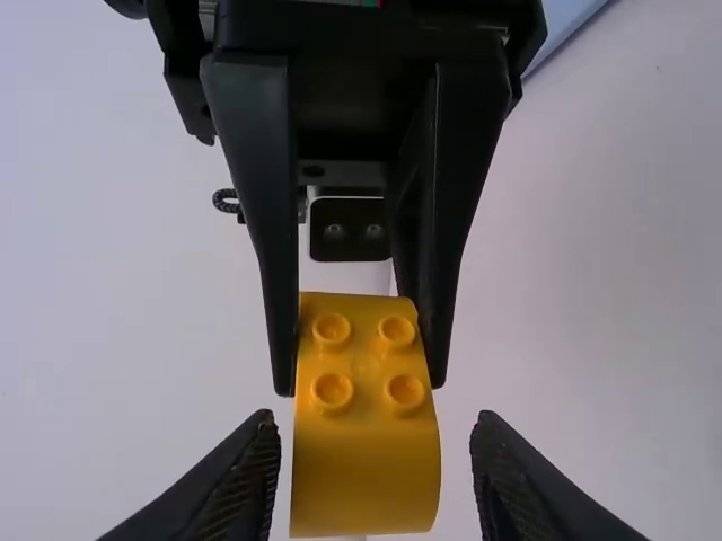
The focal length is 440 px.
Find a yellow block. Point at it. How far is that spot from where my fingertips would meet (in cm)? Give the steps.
Where the fingertips would meet: pixel (372, 434), depth ≈ 9.5 cm
Yellow block: pixel (367, 478), depth ≈ 9.1 cm
Forward = object depth - fingertip depth = 9.1 - 9.5 = -0.4 cm
Right of the fingertips ≈ -0.1 cm
Down from the fingertips ≈ 0.8 cm
Total distance = √(forward² + right² + down²) = √((-0.4)² + (-0.1)² + 0.8²) = 0.9 cm
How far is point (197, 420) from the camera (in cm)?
45.1
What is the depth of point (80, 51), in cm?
55.7
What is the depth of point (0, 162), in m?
0.492
